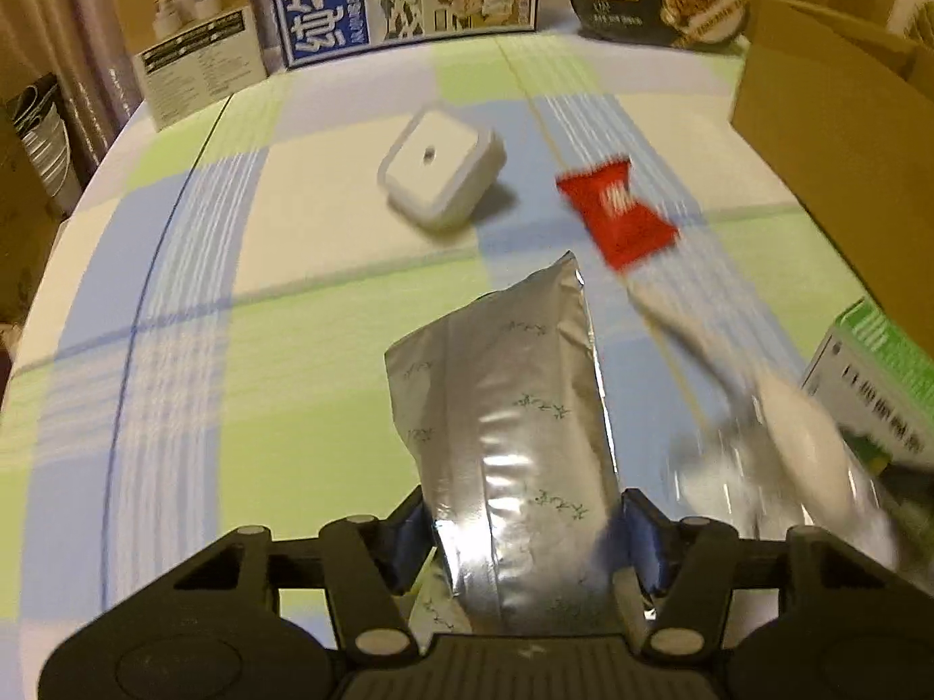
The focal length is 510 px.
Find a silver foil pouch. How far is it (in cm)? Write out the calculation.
Position in the image: (497, 399)
Endpoints: (418, 471), (610, 439)
Size in pixels = sqrt((610 - 418)^2 + (471 - 439)^2) = 195 px
True size ≈ 5.3 cm
Depth = focal length * true size / size in pixels = 510 * 5.3 / 195 = 13.9 cm
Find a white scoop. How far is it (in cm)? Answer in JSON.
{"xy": [808, 441], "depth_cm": 16.5}
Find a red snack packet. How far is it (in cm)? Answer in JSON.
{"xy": [628, 231], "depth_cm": 26.6}
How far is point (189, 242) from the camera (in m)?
0.271
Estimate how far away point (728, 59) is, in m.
0.475
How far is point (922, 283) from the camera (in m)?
0.223
